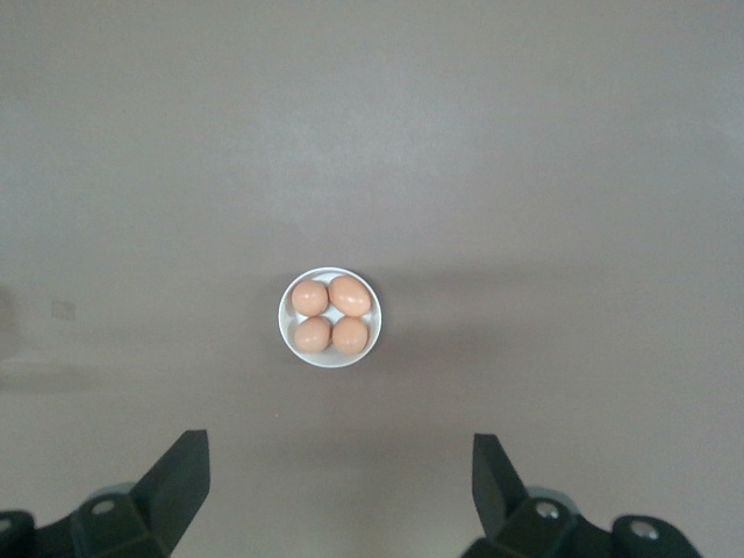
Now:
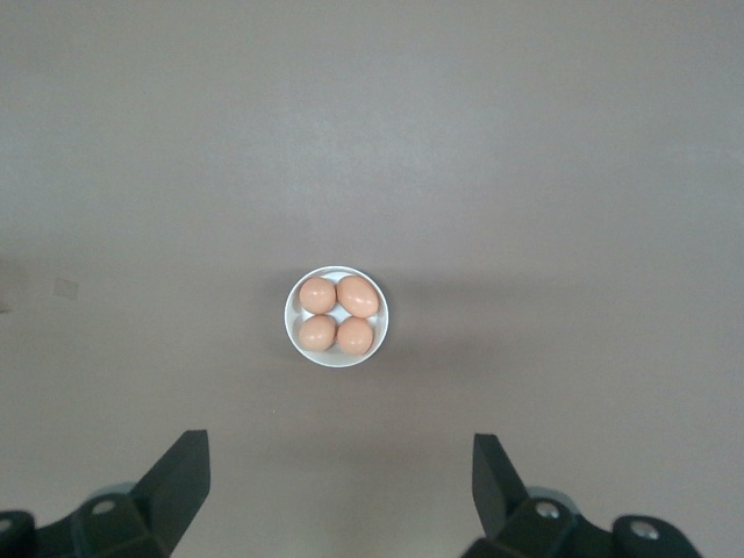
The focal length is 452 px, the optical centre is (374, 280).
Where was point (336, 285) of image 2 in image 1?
[327, 286]
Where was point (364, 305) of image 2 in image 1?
[356, 304]
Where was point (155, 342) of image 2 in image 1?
[155, 356]
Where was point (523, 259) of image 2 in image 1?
[512, 246]
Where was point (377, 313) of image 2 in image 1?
[370, 311]
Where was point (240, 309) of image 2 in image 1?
[235, 317]
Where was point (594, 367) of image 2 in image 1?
[591, 348]
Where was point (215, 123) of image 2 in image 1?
[196, 136]
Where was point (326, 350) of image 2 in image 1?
[322, 351]
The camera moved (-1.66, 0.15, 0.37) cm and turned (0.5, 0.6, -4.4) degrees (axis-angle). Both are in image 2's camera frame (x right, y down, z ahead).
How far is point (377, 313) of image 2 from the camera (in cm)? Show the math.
Match in image 1: (370, 311)
Lens distortion: small
Corrected for the turn = (370, 311) rotated by (-0.5, -0.6, 4.4) degrees = (363, 314)
Parallax in x = 363 - 377 = -14 px
Pixels from centre = 363 - 374 = -11 px
Depth = (focal length * move right - pixels from centre * move ahead) / parallax = (452 * (-1.66) - (-11) * 0.37) / (-14) = (-750.32 - (-4.07)) / (-14) = -746.25 / (-14) = 53.3 cm
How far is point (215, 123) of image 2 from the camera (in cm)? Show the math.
Match in image 1: (196, 136)
Lens distortion: small
Corrected for the turn = (196, 136) rotated by (-0.5, -0.6, 4.4) degrees = (202, 126)
Parallax in x = 202 - 215 = -13 px
Pixels from centre = 202 - 374 = -172 px
Depth = (focal length * move right - pixels from centre * move ahead) / parallax = (452 * (-1.66) - (-172) * 0.37) / (-13) = (-750.32 - (-63.64)) / (-13) = -686.68 / (-13) = 52.8 cm
